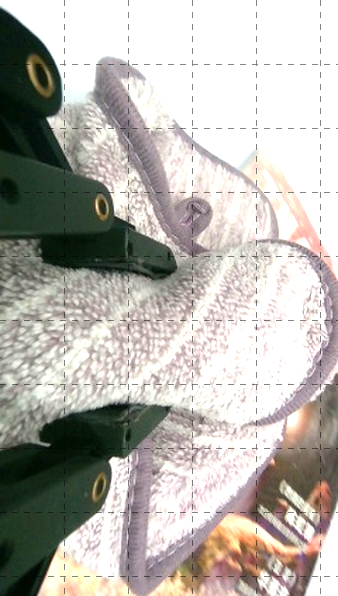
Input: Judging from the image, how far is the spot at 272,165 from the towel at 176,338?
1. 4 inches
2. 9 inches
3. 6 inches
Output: 3. 6 inches
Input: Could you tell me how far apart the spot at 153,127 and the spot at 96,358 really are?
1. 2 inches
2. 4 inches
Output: 2. 4 inches
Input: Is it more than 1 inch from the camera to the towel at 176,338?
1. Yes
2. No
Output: 1. Yes
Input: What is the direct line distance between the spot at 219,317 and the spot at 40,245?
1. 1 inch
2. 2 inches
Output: 2. 2 inches
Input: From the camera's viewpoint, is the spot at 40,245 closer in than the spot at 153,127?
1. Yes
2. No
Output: 1. Yes
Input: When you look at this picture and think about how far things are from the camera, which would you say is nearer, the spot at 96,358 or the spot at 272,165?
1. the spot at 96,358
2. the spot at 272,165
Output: 1. the spot at 96,358
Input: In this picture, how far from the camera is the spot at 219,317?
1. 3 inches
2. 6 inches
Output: 1. 3 inches
